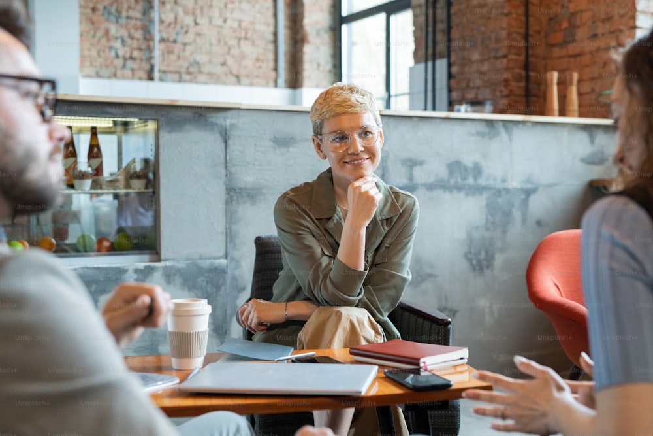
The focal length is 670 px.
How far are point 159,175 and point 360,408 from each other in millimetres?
1463

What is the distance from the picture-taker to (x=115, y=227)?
112 inches

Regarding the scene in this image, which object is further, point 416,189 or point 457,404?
point 416,189

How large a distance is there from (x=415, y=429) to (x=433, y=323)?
58 centimetres

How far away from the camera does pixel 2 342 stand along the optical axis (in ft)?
2.14

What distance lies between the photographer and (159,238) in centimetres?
290

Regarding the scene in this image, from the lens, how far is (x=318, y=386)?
48.3 inches

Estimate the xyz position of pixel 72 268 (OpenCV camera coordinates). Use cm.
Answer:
(-103, 20, 273)

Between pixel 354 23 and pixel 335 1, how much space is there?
38cm

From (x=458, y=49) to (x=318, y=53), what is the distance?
292cm

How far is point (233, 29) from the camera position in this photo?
7543mm

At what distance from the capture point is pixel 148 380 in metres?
1.33

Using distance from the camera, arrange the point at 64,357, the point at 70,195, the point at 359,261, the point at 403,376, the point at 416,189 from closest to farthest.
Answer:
1. the point at 64,357
2. the point at 403,376
3. the point at 359,261
4. the point at 70,195
5. the point at 416,189

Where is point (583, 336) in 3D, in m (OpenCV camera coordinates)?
(0.97, 0.44, 2.52)

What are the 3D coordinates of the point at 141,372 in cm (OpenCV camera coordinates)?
(-39, 33, 143)

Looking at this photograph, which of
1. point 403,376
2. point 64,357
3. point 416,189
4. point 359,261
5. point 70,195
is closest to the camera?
point 64,357

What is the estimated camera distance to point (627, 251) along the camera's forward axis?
2.74ft

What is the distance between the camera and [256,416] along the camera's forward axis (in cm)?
206

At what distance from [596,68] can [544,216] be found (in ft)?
4.23

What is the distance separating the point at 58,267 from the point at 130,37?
6.87 metres

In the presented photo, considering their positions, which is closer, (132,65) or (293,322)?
(293,322)

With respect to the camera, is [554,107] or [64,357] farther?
[554,107]

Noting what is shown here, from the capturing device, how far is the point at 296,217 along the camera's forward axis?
2.14 metres
